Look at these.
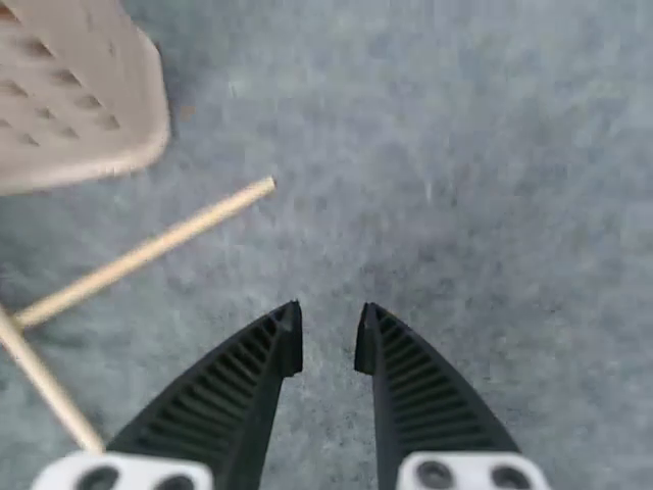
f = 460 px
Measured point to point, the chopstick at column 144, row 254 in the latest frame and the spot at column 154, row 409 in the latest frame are 4.8 in apart.
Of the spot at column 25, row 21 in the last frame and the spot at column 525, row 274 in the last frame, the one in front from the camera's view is the spot at column 25, row 21 in the last frame.
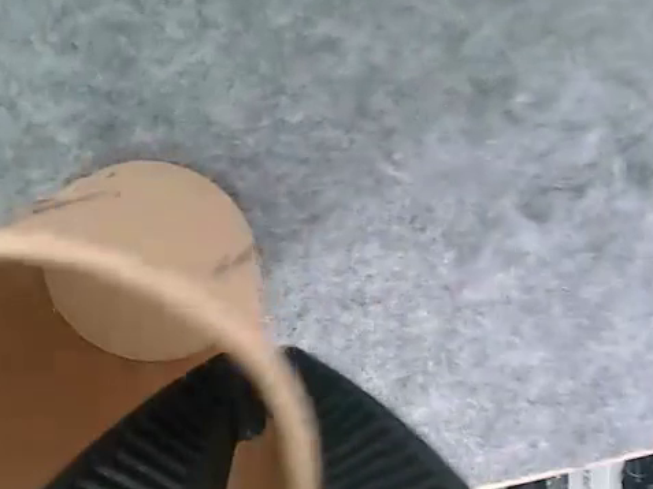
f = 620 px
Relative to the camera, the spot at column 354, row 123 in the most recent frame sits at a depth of 6.2 in.
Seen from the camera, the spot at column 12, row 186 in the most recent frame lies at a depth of 5.8 in.
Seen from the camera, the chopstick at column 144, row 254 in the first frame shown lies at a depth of 7.7 in.
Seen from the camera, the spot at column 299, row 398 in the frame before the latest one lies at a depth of 7.2 in.
